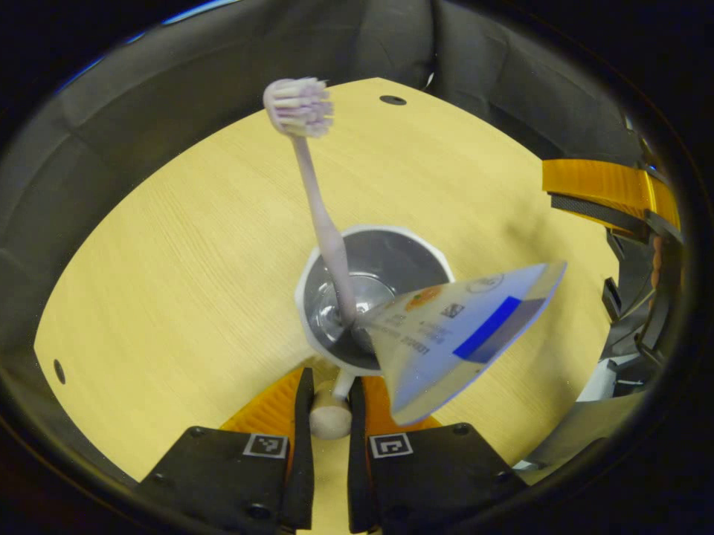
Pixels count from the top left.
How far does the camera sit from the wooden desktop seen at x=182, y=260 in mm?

About 227 mm from the camera.

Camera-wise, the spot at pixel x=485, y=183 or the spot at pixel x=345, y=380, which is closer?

Closer: the spot at pixel x=345, y=380

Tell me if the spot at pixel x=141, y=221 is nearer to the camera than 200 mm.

no

